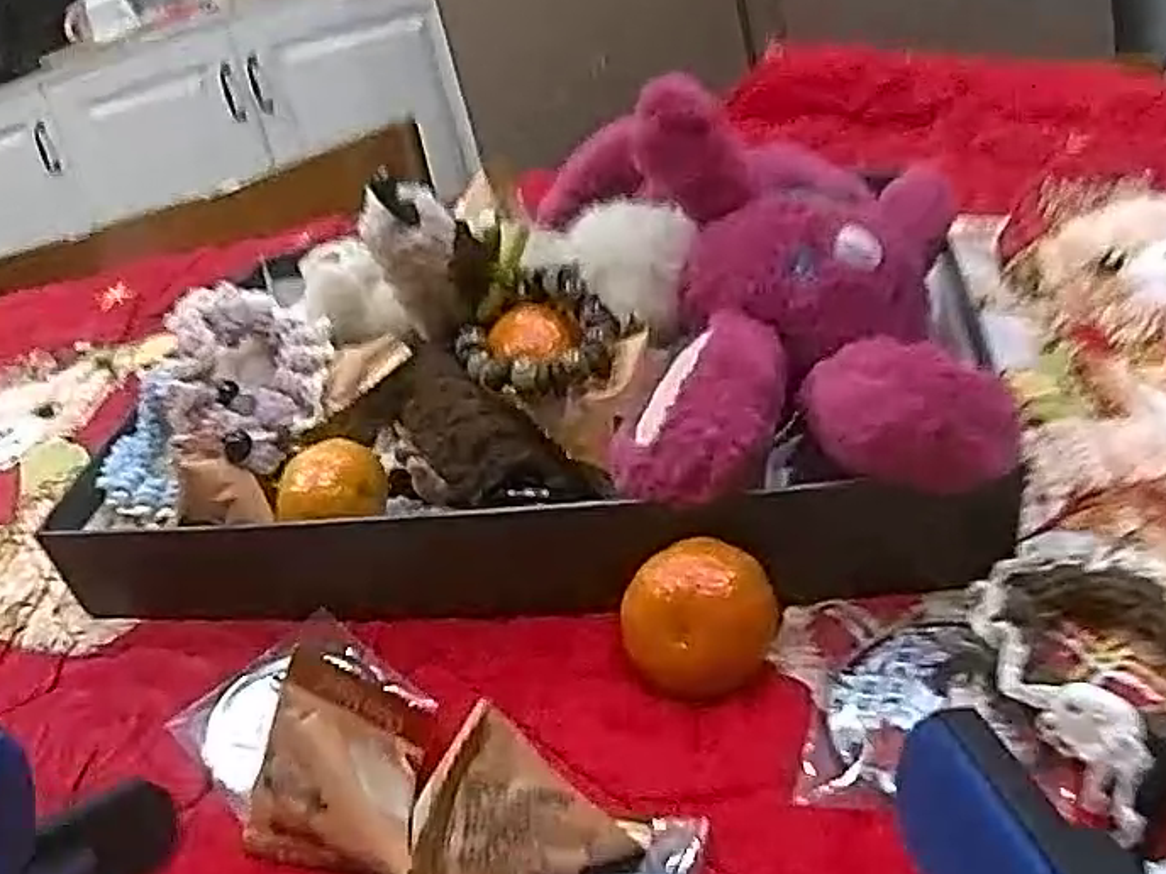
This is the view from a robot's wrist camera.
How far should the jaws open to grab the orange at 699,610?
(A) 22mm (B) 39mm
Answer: B
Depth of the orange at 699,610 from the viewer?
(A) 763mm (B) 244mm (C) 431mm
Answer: B
